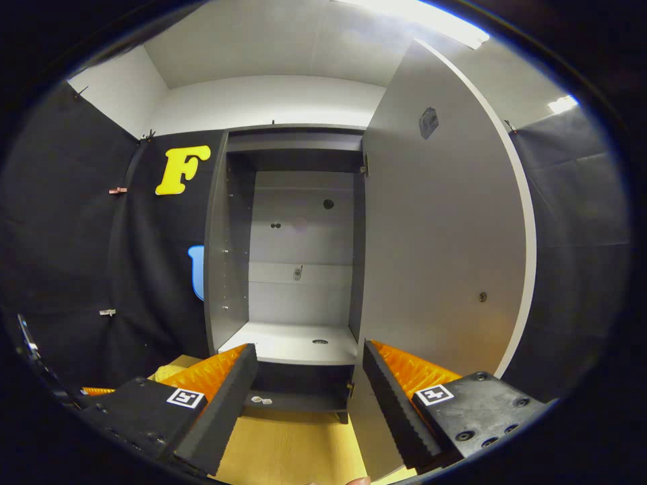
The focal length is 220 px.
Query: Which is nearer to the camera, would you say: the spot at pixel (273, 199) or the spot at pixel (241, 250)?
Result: the spot at pixel (241, 250)
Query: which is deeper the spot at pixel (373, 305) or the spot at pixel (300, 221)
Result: the spot at pixel (300, 221)
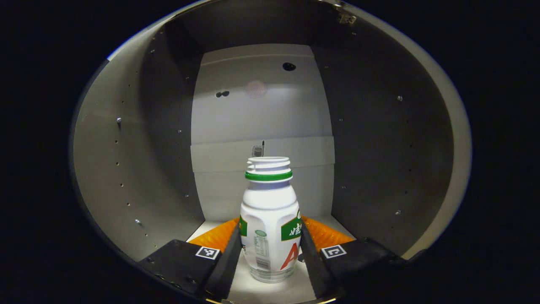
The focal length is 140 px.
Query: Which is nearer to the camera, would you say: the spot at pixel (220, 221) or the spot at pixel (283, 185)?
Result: the spot at pixel (283, 185)
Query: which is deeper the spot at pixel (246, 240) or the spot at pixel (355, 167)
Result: the spot at pixel (355, 167)
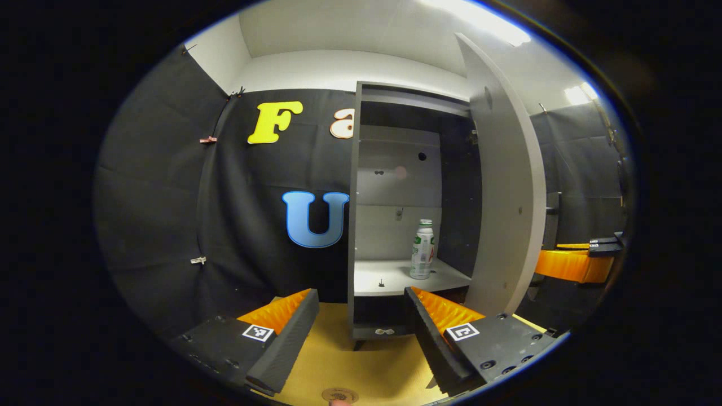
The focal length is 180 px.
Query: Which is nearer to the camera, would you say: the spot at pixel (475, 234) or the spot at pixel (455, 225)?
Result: the spot at pixel (475, 234)
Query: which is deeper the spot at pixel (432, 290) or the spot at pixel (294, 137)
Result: the spot at pixel (294, 137)
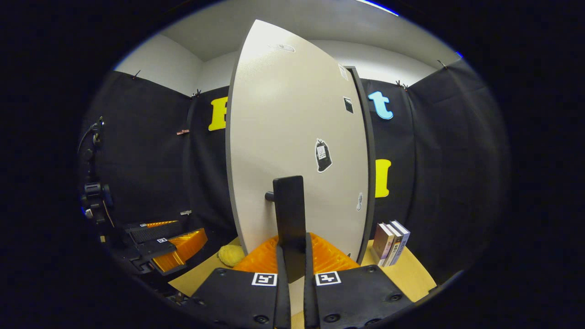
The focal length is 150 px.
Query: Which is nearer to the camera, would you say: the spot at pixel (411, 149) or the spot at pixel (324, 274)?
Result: the spot at pixel (324, 274)
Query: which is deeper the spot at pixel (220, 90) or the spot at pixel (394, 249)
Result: the spot at pixel (220, 90)
